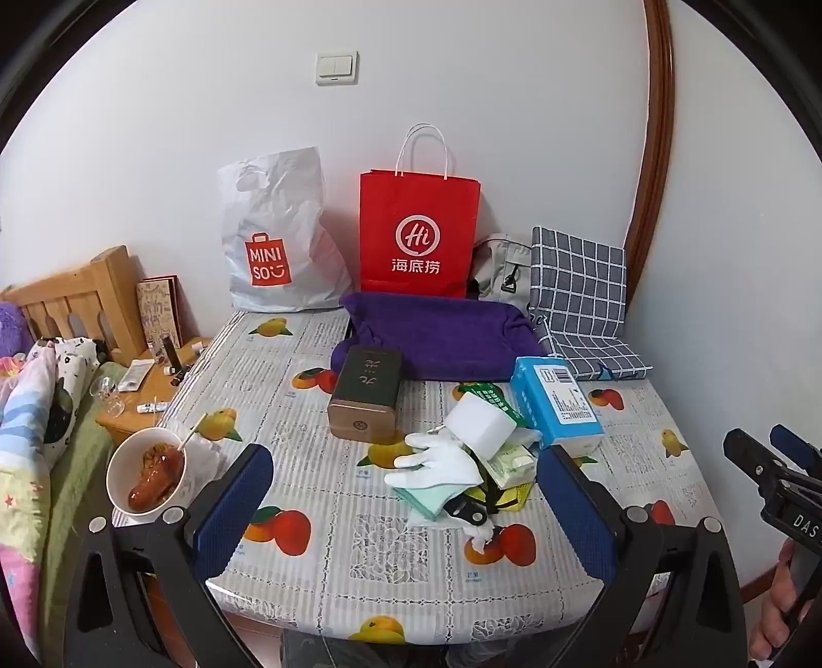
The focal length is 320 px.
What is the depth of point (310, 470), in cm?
34.6
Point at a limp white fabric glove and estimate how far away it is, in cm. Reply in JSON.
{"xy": [437, 460], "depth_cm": 32.2}
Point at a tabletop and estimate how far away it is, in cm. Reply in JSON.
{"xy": [360, 540], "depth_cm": 28.6}
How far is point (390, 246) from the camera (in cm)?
59.6
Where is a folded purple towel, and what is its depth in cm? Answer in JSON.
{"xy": [437, 334], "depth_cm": 58.5}
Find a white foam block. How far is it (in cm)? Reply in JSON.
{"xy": [481, 429], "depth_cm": 30.7}
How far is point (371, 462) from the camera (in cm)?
36.8
